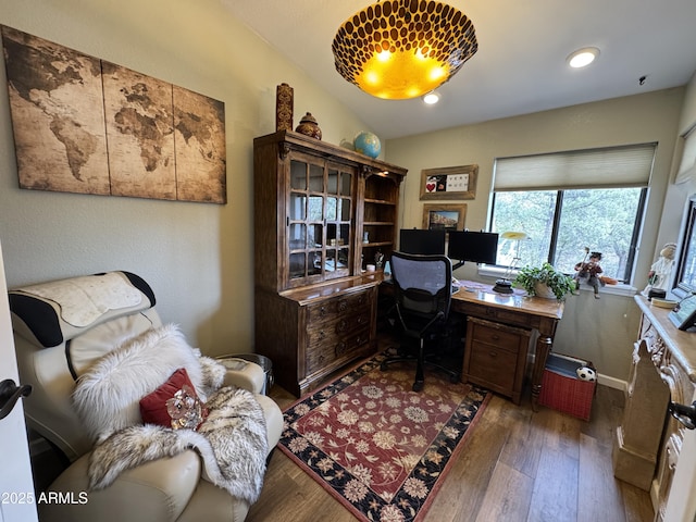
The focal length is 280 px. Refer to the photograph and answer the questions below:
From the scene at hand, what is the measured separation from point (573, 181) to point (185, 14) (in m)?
3.18

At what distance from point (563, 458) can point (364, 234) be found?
7.72 feet

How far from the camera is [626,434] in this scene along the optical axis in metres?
1.51

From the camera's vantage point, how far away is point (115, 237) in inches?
64.1

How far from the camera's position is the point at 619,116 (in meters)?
2.19

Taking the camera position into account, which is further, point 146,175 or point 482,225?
point 482,225

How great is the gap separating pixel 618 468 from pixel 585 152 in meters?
2.28

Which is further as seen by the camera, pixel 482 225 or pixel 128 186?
pixel 482 225

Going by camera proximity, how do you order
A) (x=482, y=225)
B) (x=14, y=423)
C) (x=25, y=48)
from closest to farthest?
(x=14, y=423), (x=25, y=48), (x=482, y=225)

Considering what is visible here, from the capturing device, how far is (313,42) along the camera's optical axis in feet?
6.97

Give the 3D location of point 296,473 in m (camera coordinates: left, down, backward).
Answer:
(0.28, 1.13, -1.49)

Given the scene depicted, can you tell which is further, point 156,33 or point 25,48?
point 156,33

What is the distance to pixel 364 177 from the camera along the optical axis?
8.86 ft

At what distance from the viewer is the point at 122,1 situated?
60.0 inches

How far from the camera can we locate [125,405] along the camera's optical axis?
3.68 ft

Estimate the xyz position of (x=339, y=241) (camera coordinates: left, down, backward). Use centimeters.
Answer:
(8, -18, -261)

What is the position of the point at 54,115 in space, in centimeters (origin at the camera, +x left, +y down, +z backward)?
(143, -71, -136)

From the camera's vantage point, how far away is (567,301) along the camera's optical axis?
2500 mm

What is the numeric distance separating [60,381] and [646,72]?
367 cm

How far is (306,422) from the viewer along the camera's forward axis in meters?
1.85

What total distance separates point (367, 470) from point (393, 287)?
141 cm

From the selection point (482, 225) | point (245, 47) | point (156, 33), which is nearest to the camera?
point (156, 33)

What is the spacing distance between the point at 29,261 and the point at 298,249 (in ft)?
4.81
